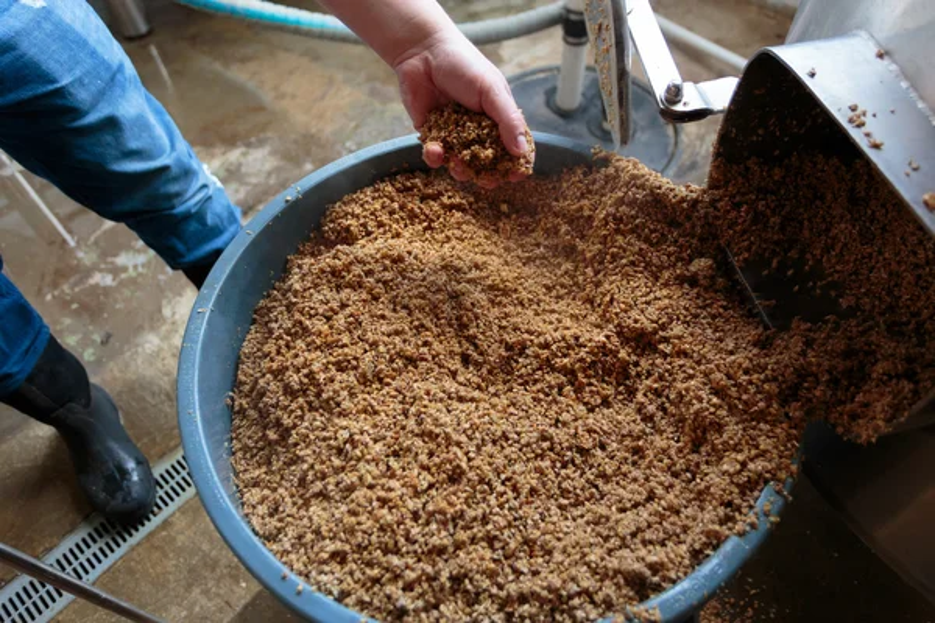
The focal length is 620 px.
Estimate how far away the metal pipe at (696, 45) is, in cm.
173.3
